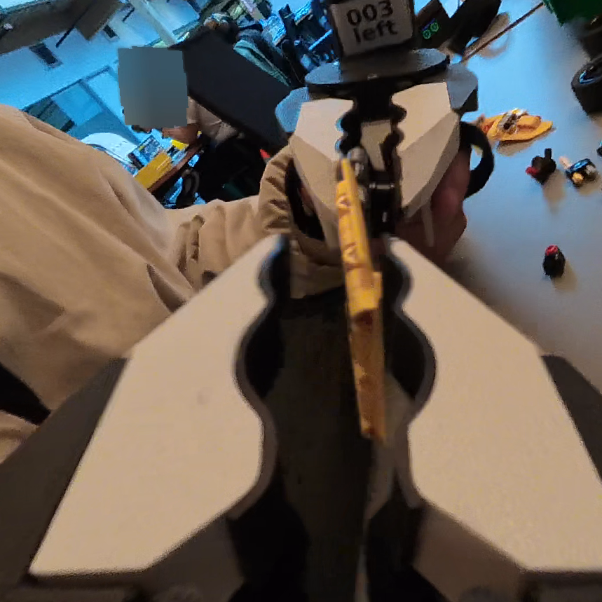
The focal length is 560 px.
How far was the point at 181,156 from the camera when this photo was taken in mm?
3594

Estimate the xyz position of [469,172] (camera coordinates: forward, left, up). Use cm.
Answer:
(26.5, -8.2, 6.2)

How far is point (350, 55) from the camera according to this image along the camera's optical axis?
1.020 ft

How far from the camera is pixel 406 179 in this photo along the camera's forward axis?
0.193 meters

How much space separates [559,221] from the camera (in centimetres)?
30.8

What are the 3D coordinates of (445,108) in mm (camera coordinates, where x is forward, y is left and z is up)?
(225, -60, 79)

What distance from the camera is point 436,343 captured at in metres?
0.096

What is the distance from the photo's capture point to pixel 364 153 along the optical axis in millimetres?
189

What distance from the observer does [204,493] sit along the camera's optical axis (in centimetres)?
7.3

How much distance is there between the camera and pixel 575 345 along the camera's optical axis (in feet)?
0.764

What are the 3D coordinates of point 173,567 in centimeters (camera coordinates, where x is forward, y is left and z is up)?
(6.5, 1.4, -3.0)

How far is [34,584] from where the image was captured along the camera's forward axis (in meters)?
0.065
